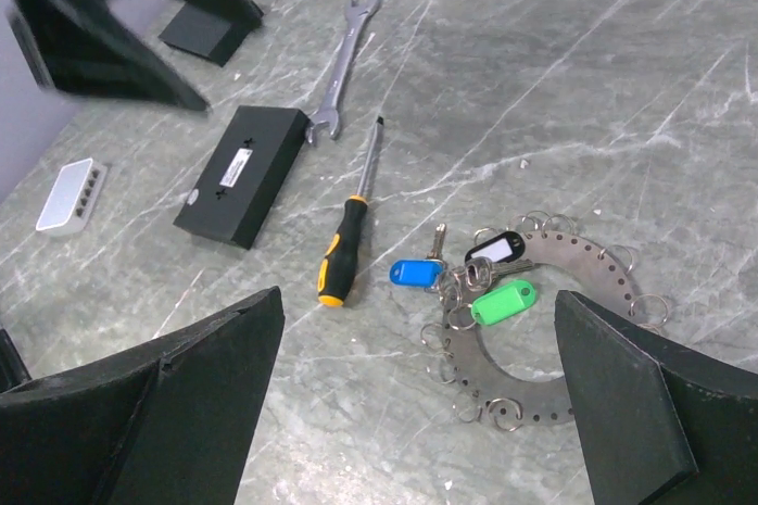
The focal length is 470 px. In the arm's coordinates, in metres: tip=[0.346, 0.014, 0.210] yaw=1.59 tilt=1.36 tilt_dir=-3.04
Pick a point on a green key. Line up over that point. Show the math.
Green key: at (510, 299)
Where the gripper would land: (539, 395)
Error right in the picture ~ -0.013 m
Error up in the picture ~ 0.068 m
Picture right, in the arm's axes = (cos(yaw), sin(yaw)) = (cos(1.59), sin(1.59)) = (-0.019, 1.000)
Picture up, in the arm's axes = (-sin(yaw), cos(yaw)) = (-1.000, -0.019)
Move = error right * picture right + error up * picture up = -0.013 * (-0.019, 1.000) + 0.068 * (-1.000, -0.019) = (-0.068, -0.014) m
New position = tip + move = (0.346, 0.014) + (-0.068, -0.014) = (0.278, 0.000) m
Length of the move = sqrt((-0.068)**2 + (-0.014)**2) = 0.069 m
Lined up before moving (within 0.02 m)? 0.069 >= 0.02, so no
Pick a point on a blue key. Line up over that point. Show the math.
Blue key: at (414, 272)
Where the gripper would land: (539, 395)
Error right in the picture ~ -0.090 m
Error up in the picture ~ 0.102 m
Picture right, in the arm's axes = (cos(yaw), sin(yaw)) = (cos(1.59), sin(1.59)) = (-0.019, 1.000)
Picture up, in the arm's axes = (-sin(yaw), cos(yaw)) = (-1.000, -0.019)
Move = error right * picture right + error up * picture up = -0.090 * (-0.019, 1.000) + 0.102 * (-1.000, -0.019) = (-0.100, -0.092) m
New position = tip + move = (0.346, 0.014) + (-0.100, -0.092) = (0.246, -0.078) m
Length of the move = sqrt((-0.100)**2 + (-0.092)**2) = 0.136 m
Lined up before moving (within 0.02 m)? 0.136 >= 0.02, so no
